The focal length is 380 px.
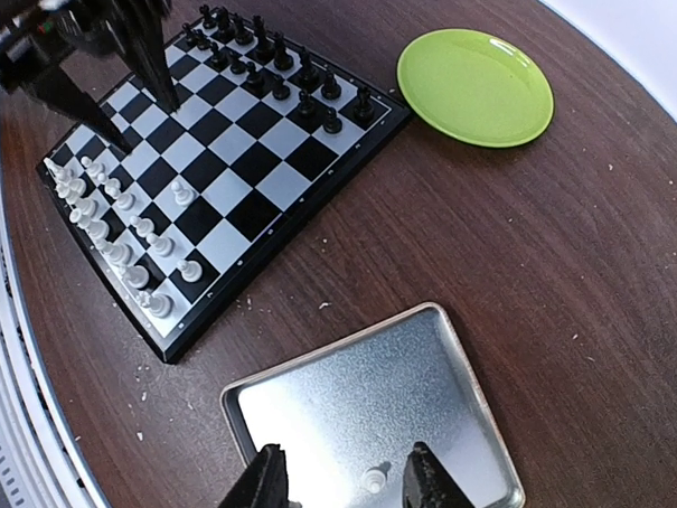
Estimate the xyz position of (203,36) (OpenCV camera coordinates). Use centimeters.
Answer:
(-14.7, -23.6, 34.9)

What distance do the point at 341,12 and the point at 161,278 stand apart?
0.340m

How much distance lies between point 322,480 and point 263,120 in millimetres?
285

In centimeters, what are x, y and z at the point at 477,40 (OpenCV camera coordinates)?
(14.2, -21.9, 33.1)

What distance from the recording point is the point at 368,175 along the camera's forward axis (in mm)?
302

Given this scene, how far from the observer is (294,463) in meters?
0.235

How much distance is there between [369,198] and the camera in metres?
0.295

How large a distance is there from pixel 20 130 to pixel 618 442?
2.396 ft

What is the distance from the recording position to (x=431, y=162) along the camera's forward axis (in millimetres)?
303

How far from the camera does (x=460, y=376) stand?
247 mm

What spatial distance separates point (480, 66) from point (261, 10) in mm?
261

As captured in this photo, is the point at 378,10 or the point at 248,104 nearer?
the point at 248,104

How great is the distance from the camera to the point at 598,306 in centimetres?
25.6

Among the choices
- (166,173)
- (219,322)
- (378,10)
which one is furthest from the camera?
(378,10)

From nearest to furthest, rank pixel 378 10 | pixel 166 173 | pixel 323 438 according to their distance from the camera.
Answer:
pixel 323 438 → pixel 166 173 → pixel 378 10

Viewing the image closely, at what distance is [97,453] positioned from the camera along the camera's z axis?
0.787 feet

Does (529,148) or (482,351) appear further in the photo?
(529,148)

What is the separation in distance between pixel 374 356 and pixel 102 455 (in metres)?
0.239

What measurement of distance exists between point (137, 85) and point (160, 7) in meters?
0.292

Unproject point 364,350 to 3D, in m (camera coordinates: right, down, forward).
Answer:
(0.018, 0.067, 0.257)

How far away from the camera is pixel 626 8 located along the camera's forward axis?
11.84 inches

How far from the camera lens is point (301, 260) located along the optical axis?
28.2 centimetres

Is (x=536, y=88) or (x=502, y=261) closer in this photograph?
(x=502, y=261)
